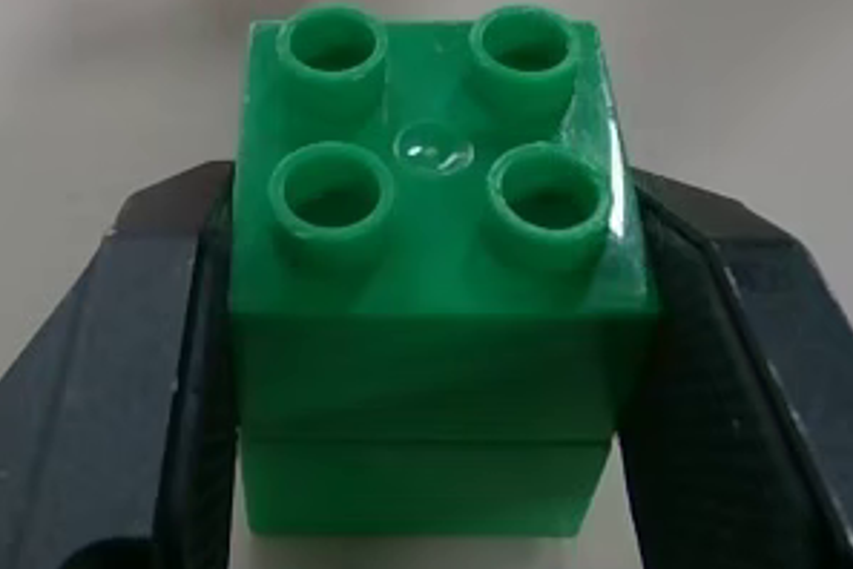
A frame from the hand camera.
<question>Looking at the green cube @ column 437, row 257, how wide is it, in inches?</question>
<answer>1.1 inches</answer>
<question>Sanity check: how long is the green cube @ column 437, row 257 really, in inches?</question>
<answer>1.8 inches</answer>
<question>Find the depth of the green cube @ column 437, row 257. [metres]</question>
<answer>0.080 metres</answer>
